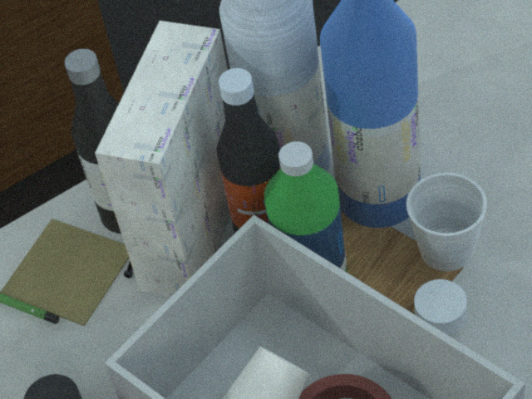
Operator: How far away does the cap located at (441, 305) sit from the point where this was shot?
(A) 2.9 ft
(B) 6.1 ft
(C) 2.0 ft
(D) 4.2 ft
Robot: (D) 4.2 ft
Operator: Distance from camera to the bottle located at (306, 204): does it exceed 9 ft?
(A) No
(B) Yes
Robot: (A) No
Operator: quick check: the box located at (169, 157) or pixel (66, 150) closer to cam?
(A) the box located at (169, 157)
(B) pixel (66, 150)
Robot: (A) the box located at (169, 157)
